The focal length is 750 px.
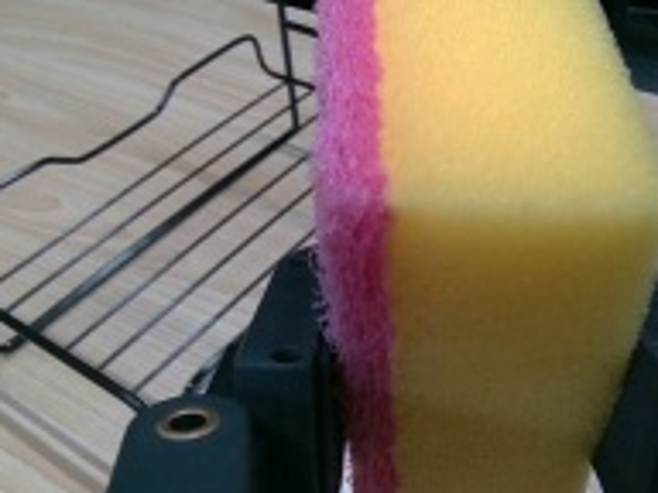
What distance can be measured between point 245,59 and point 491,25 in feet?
1.477

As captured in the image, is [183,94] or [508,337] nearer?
[508,337]

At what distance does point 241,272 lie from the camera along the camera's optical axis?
1.143ft

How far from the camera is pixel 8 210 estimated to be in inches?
15.81

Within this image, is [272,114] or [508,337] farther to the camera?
[272,114]

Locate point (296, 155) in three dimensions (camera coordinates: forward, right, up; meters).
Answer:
(0.411, -0.017, 0.049)

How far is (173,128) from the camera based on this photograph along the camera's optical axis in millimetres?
445

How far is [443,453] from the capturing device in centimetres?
7.4

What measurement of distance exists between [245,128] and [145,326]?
152mm

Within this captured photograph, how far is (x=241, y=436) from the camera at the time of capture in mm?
67

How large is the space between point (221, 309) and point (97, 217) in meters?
0.101

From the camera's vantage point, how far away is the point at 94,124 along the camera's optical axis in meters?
0.456

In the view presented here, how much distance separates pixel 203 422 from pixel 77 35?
20.84 inches

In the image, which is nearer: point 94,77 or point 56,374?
point 56,374

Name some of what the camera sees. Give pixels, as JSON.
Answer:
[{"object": "sponge", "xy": [481, 251]}]

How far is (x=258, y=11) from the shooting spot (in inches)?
21.61

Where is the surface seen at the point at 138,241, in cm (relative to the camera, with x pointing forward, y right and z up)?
(37.2, -9.1, 0.2)

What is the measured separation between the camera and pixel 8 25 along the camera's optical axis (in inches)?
22.40
